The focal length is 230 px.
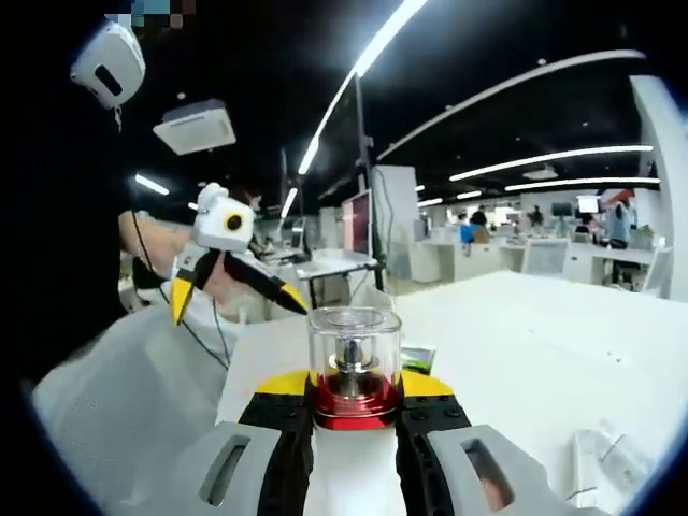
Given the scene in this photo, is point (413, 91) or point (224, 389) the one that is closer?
point (224, 389)

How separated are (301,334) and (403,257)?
4106 millimetres

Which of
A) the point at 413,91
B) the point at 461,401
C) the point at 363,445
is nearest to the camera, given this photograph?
the point at 363,445

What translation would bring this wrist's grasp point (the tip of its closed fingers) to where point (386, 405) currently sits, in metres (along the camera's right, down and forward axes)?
(0.001, 0.002, -0.046)

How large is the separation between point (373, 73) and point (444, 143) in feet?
7.670

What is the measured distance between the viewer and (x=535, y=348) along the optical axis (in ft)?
1.030

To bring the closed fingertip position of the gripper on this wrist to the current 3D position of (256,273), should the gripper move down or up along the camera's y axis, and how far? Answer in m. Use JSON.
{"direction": "up", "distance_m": 0.048}

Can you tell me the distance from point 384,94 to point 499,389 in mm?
3190

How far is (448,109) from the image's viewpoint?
2453 mm

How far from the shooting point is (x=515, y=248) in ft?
6.789

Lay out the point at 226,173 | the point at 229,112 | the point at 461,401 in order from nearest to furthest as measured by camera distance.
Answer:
the point at 461,401
the point at 229,112
the point at 226,173

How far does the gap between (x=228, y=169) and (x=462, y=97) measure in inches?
170.10

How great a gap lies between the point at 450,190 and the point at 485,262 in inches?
133.33

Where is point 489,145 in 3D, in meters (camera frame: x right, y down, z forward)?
(2.592, -2.411, 3.427)

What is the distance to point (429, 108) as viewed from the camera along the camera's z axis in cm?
259.1

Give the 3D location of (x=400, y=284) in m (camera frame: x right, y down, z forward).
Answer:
(0.786, 0.292, 4.104)

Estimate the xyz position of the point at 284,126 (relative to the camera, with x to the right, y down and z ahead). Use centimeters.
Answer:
(-109.2, -212.3, 278.1)

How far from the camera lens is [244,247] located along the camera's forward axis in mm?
282

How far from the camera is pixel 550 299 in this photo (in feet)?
1.706

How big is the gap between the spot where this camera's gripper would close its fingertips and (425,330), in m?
0.403

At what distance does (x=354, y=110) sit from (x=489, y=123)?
11.416 ft

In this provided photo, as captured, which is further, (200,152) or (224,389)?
(200,152)

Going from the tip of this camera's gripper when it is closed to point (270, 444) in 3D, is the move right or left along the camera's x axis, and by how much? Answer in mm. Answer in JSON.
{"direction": "left", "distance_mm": 36}

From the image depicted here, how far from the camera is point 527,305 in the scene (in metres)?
0.519

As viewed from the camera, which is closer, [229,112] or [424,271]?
[229,112]

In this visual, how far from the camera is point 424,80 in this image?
6.384ft

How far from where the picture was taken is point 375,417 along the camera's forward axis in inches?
3.08
